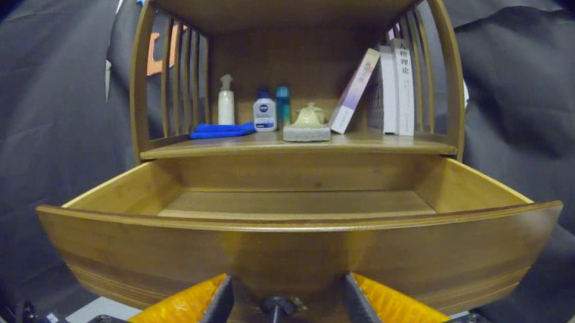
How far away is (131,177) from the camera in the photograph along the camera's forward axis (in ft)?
0.999

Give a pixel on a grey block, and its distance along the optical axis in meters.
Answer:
(307, 133), 0.352 meters

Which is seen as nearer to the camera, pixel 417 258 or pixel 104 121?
pixel 417 258

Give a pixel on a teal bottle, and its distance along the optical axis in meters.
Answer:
(283, 102), 0.643 meters

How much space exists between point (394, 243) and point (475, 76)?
1.052 m

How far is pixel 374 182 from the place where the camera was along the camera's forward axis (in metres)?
0.445

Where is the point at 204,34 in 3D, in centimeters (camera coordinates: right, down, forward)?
(-25.3, -45.6, 58.9)

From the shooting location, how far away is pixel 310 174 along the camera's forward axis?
1.486ft

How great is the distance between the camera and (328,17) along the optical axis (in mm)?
520

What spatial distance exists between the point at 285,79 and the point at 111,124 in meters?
0.972

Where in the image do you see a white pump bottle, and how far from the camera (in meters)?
(226, 102), 0.635 meters

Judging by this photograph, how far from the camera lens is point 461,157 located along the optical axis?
0.306 meters

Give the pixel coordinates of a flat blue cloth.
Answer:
[221,131]

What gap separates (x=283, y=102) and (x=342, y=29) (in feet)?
1.095

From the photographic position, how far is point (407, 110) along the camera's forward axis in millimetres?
472

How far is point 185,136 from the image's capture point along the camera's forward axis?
1.734 ft

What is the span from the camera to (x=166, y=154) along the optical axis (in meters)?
0.356

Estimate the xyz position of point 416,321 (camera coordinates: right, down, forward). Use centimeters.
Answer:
(5.8, 8.0, 6.9)

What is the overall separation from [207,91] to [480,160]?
1068 millimetres

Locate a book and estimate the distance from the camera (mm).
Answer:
(355, 90), 487 mm

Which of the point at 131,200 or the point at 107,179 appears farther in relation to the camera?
the point at 107,179

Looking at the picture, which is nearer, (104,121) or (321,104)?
(321,104)
